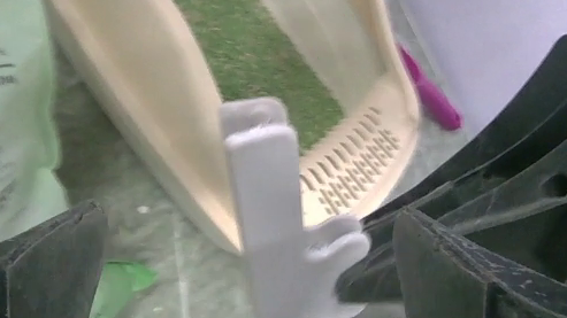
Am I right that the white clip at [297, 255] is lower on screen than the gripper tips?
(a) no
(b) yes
b
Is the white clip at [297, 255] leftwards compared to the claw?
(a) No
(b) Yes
a
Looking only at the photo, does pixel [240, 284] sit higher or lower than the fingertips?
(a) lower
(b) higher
a
